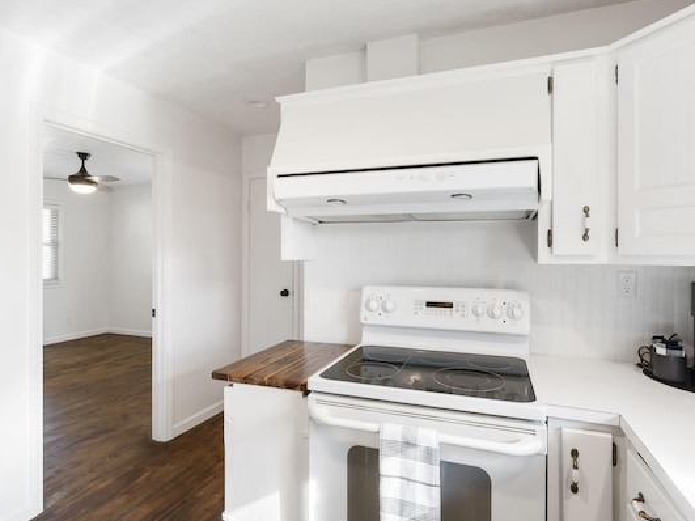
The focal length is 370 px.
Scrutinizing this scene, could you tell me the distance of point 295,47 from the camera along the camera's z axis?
1949mm

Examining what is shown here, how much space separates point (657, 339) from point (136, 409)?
375cm

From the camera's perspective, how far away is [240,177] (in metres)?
3.52

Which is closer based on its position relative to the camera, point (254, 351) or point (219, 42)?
point (219, 42)

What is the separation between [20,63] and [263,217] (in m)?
1.90

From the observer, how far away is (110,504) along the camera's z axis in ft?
6.79

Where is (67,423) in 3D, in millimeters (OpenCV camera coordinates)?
(-2214, 1290, 3040)

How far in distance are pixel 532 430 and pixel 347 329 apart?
3.51 ft

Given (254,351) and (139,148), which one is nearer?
(139,148)

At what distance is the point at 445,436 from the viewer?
1.15 m

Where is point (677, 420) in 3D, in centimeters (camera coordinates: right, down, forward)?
(93, 45, 102)

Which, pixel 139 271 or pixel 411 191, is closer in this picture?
pixel 411 191

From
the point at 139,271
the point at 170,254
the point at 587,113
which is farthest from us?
the point at 139,271

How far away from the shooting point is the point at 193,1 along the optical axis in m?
1.60

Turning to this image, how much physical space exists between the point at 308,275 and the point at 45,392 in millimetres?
3373

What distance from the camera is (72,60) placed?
2.11 metres

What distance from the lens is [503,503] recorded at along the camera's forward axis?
44.9 inches

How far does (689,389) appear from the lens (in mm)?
1223

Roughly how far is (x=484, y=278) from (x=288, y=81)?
1.71m

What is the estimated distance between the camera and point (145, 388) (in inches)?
153

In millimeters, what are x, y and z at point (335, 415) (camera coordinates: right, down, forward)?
(-40, 555, 1340)

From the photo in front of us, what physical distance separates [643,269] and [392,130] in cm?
122

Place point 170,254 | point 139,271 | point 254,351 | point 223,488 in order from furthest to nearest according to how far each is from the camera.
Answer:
1. point 139,271
2. point 254,351
3. point 170,254
4. point 223,488
